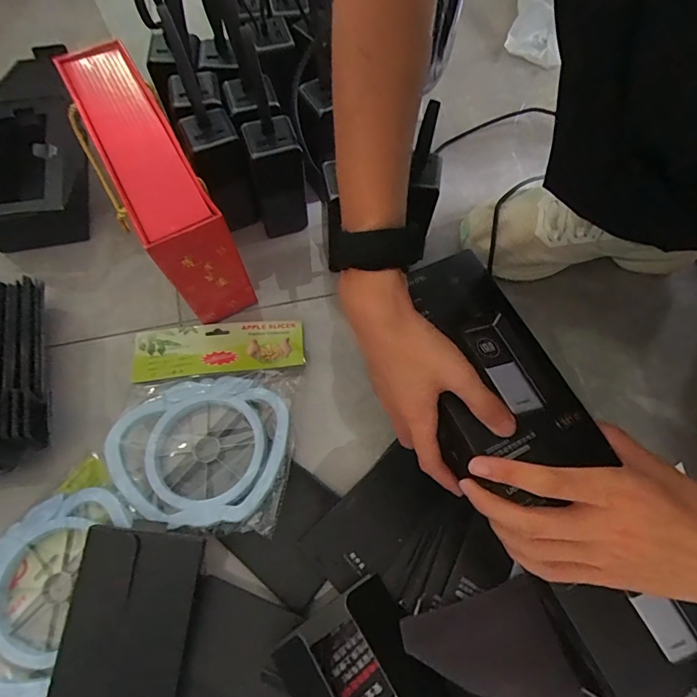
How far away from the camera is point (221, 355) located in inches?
18.59

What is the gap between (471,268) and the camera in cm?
38.9

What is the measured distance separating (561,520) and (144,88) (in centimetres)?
51.9

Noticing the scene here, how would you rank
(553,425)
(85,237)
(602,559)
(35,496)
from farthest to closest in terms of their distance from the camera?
(85,237), (35,496), (553,425), (602,559)

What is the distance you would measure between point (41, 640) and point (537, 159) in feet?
2.534

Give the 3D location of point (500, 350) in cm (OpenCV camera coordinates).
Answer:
(12.3, 0.1, 35.8)

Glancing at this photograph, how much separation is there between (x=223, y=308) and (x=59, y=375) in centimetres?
19.9

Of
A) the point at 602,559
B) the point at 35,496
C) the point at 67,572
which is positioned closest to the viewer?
the point at 602,559

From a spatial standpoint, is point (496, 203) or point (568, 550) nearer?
point (568, 550)

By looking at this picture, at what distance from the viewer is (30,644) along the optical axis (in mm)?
375

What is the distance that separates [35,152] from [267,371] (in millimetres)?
393

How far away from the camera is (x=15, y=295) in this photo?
1.472 ft

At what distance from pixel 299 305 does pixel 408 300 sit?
0.232m

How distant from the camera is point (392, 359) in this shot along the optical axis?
1.036 ft

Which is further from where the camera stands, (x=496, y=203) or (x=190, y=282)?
(x=496, y=203)

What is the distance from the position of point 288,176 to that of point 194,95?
0.121m

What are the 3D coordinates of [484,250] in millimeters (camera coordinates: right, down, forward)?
(154, -110, 500)

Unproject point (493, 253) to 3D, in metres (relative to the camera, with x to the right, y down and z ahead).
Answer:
(0.163, -0.108, 0.497)

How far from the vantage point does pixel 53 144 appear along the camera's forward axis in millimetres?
529

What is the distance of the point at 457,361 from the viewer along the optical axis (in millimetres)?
310

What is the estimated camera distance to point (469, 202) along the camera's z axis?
59.1cm

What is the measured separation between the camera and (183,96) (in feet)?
1.475

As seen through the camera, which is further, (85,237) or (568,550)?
(85,237)
